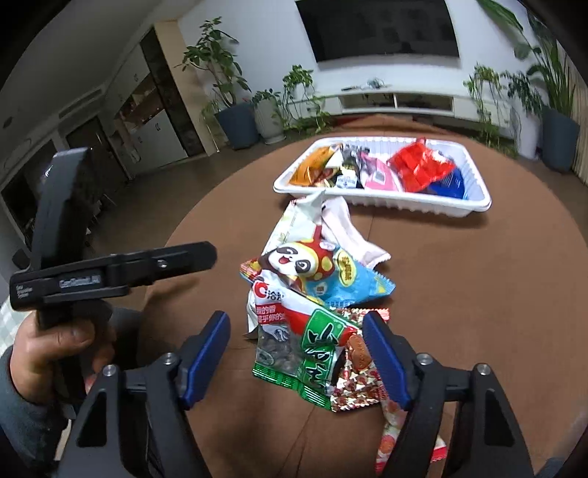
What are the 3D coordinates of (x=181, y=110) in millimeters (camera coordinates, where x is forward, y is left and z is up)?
(2395, 1583, 2028)

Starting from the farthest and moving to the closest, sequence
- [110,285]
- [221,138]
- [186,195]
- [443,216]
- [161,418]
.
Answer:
[221,138]
[186,195]
[443,216]
[110,285]
[161,418]

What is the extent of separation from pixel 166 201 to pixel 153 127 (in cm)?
191.5

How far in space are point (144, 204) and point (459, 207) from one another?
3150 millimetres

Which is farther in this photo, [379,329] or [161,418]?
[379,329]

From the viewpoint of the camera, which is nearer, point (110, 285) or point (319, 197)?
point (110, 285)

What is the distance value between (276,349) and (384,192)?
203 millimetres

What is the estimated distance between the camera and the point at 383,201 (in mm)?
249

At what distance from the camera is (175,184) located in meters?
2.458

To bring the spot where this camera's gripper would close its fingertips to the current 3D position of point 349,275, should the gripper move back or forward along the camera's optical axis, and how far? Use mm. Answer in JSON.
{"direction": "forward", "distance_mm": 33}

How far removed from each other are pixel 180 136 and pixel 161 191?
1017 mm

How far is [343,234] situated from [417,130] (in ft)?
1.401

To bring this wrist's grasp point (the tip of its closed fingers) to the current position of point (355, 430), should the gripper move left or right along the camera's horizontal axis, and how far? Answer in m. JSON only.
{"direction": "right", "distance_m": 0.038}

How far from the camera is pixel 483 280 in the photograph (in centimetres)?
14.8

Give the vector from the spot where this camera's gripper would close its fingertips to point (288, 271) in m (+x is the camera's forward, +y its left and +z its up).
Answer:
(0.006, 0.004, 0.026)

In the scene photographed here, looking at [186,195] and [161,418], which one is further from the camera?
[186,195]

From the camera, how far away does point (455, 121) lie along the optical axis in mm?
1374

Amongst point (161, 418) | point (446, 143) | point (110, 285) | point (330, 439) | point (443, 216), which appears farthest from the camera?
point (446, 143)

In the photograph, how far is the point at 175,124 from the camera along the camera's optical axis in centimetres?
260.6

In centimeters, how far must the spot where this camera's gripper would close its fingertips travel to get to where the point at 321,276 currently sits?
3.5

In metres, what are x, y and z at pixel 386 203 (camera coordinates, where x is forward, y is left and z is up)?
(0.249, -0.110, 0.061)

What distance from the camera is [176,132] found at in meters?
2.718

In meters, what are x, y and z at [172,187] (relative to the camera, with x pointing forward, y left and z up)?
(2.385, 1.487, 0.821)

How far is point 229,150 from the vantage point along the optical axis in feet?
8.746

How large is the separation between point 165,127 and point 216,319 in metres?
3.858

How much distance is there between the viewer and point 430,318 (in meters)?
0.148

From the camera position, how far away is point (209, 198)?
1.375 ft
